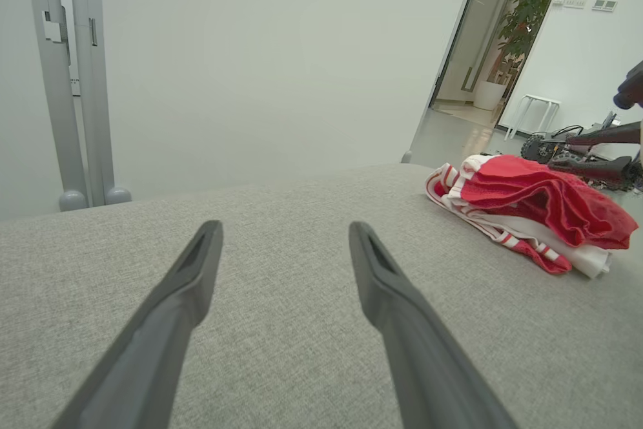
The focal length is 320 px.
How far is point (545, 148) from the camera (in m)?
2.110
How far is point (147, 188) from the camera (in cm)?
60.2
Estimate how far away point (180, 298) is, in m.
0.074
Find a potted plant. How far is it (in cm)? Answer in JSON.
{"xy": [521, 31], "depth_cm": 344.5}
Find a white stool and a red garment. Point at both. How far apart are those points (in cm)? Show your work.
White stool: at (532, 97), depth ≈ 291.6 cm
Red garment: at (512, 187), depth ≈ 30.9 cm
Difference in the image plane ≈ 246.8 cm
Depth difference = 291.6 - 30.9 = 260.7 cm
Straight-line distance = √(difference in the image plane² + depth difference²) = √(246.8² + 260.7²) = 359.0 cm
